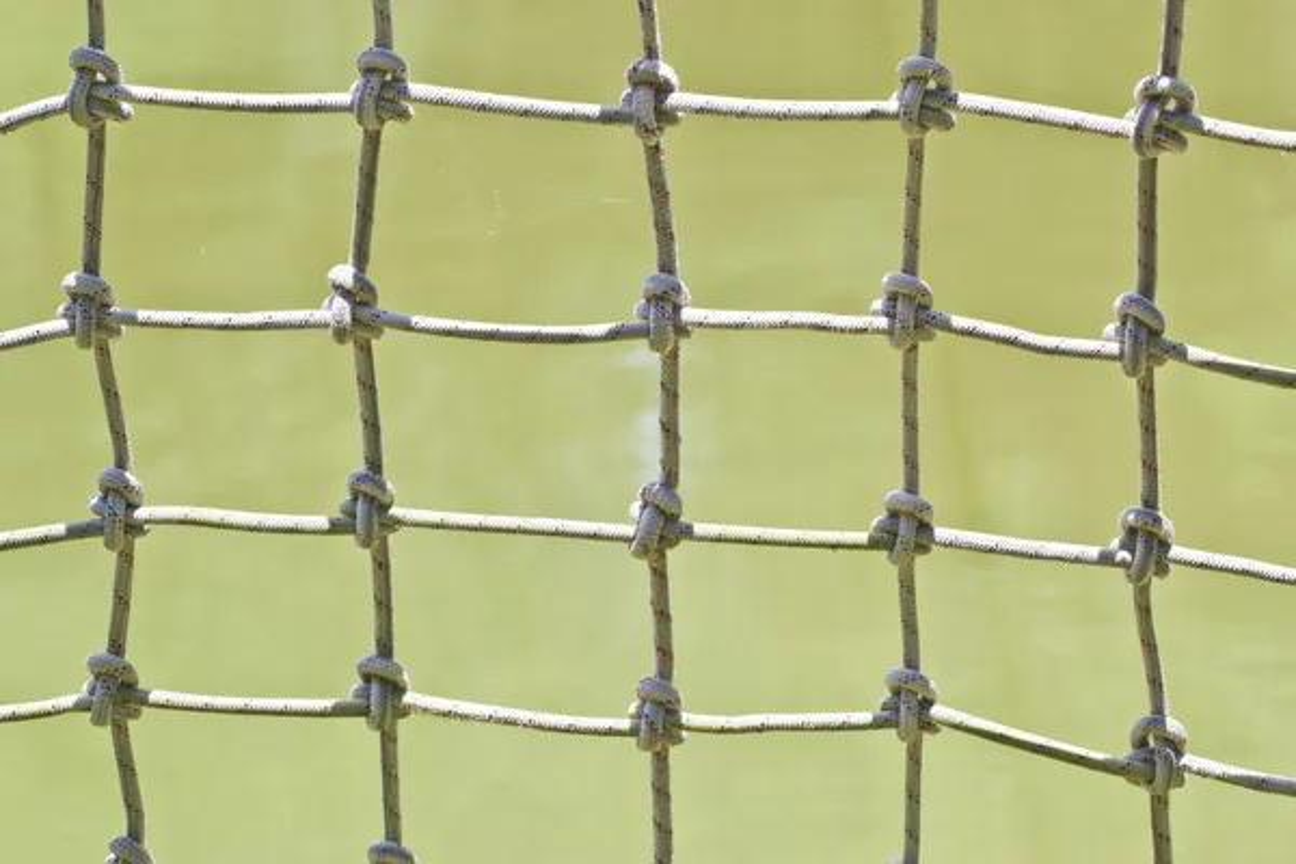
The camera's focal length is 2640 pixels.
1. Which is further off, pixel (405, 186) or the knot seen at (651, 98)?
pixel (405, 186)
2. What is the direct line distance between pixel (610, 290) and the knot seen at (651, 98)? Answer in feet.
0.9 feet
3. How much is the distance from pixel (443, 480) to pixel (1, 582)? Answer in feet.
1.0 feet
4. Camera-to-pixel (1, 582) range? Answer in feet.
5.5 feet
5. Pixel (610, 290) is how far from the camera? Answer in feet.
5.4 feet
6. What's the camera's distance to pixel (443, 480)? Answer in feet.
5.4 feet
